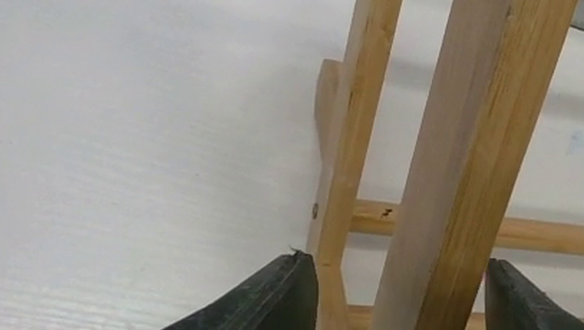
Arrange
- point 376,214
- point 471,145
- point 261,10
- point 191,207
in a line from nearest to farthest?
point 471,145 → point 376,214 → point 191,207 → point 261,10

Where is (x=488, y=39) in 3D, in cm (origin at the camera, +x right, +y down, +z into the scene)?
(3.3, -2.1, 10.3)

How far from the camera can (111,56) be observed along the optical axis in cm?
32.2

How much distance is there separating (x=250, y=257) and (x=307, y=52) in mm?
113

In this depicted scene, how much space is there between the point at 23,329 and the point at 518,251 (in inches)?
9.17

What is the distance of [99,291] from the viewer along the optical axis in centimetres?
28.7

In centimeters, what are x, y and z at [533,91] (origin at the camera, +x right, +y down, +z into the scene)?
(4.0, -1.3, 10.0)

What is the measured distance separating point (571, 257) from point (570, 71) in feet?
0.385

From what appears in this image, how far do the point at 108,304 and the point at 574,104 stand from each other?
27.4 centimetres

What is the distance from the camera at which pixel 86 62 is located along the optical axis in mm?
320

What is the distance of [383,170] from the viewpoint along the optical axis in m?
0.322

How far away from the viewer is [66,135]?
1.008ft

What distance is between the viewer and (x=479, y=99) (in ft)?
0.337

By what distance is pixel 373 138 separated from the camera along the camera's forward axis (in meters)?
0.328

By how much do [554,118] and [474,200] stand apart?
0.887ft

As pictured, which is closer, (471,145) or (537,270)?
(471,145)

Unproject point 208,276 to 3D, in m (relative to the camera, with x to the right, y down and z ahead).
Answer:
(-0.036, 0.051, 0.294)

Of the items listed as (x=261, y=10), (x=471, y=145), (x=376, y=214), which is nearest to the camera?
(x=471, y=145)

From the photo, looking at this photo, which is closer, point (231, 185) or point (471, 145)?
point (471, 145)

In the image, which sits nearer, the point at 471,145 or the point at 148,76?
the point at 471,145

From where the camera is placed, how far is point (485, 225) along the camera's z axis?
0.361ft

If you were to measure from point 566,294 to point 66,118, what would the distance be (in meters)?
0.263

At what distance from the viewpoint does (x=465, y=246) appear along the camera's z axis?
112 millimetres
